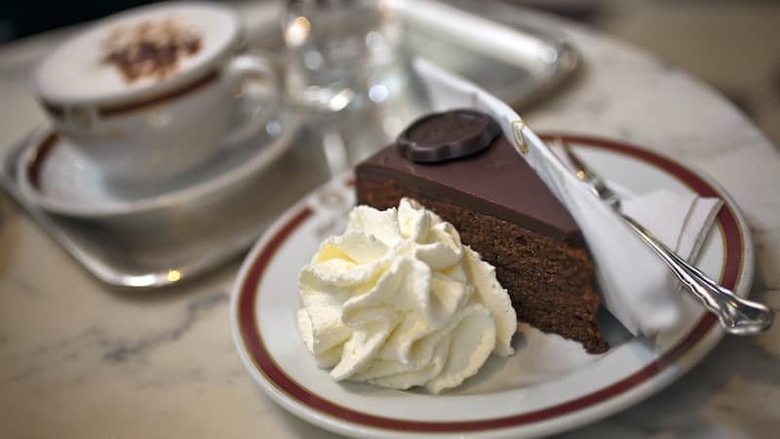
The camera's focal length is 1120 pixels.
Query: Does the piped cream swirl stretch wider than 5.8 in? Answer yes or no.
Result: No.
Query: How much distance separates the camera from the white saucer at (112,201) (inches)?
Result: 22.2 in.
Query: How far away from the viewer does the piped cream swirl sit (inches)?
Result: 15.6 in.
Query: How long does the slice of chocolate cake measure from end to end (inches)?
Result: 4.4 in.
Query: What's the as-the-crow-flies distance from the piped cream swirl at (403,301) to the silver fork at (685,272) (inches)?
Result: 3.9 in.
